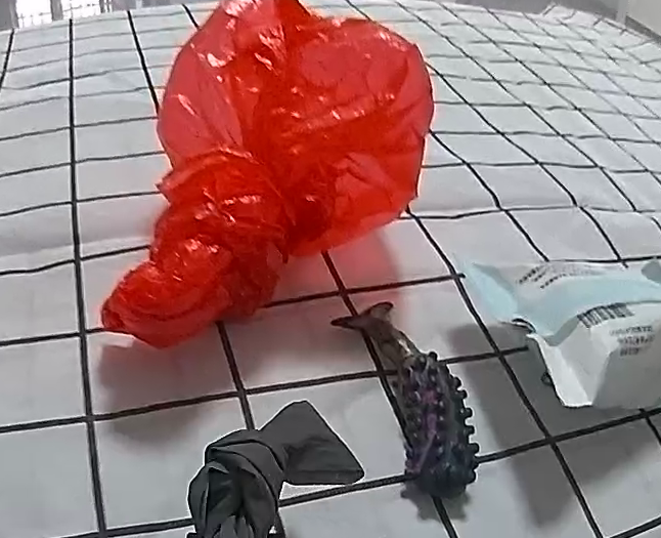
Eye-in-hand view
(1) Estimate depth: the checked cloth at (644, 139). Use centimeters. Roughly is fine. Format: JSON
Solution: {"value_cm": 40}
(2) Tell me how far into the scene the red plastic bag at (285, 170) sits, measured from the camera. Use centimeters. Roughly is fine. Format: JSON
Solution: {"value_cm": 20}
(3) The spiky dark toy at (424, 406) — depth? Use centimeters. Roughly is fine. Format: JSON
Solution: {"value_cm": 18}
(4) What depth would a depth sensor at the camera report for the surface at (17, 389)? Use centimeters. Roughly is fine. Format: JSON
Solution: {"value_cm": 18}
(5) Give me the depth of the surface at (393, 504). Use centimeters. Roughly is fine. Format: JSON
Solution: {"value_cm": 17}
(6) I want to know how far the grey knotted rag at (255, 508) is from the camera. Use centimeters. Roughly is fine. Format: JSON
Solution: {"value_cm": 12}
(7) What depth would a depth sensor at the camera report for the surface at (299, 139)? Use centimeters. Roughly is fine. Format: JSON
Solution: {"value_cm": 20}
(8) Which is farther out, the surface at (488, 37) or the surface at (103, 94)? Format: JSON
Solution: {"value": "surface at (488, 37)"}
